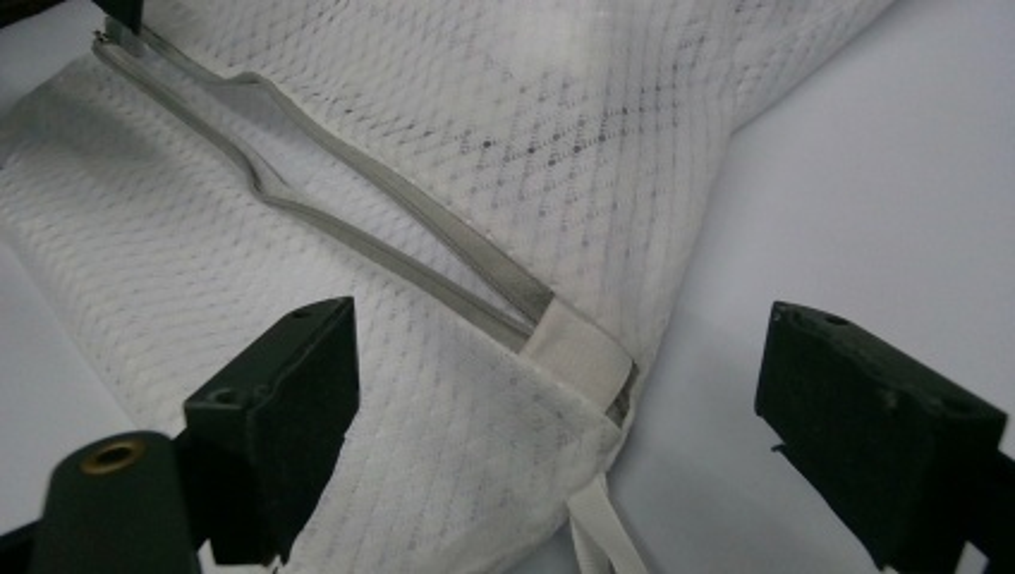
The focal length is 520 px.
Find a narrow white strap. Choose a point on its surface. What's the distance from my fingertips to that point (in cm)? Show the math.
Where the fingertips would meet: pixel (548, 317), depth ≈ 11.2 cm
Narrow white strap: pixel (604, 527), depth ≈ 11.5 cm
Ahead = object depth - fingertip depth = 11.5 - 11.2 = 0.3 cm
Right of the fingertips ≈ 1.3 cm
Down from the fingertips ≈ 4.7 cm
Distance = √(ahead² + right² + down²) = √(0.3² + 1.3² + 4.7²) = 4.9 cm
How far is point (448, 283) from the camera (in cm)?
15.3
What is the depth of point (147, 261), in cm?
17.7
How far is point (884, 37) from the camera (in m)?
0.21
